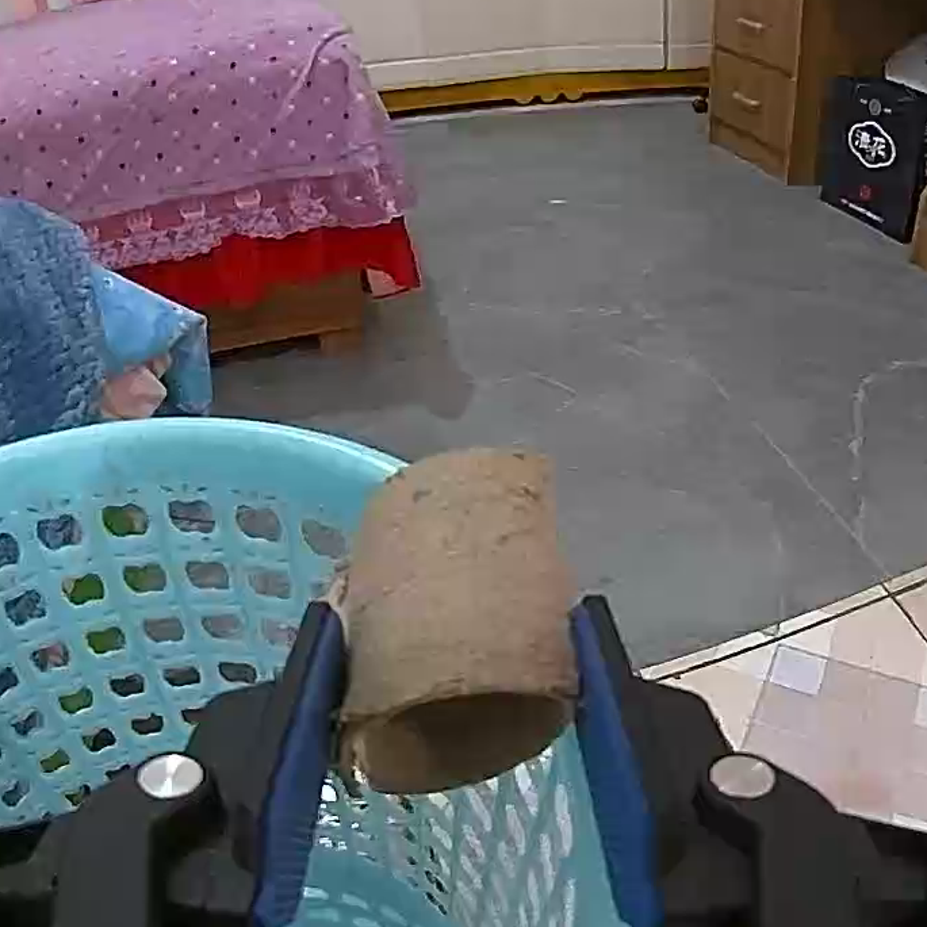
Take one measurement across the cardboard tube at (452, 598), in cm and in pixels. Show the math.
Physical span ≈ 5.5 cm
Opposite edges: (444, 454), (463, 786)
Span in pixels = √((463 - 444)² + (786 - 454)²) = 333 px
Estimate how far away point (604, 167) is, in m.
1.960
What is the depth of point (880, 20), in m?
1.601
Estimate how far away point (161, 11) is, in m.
1.455
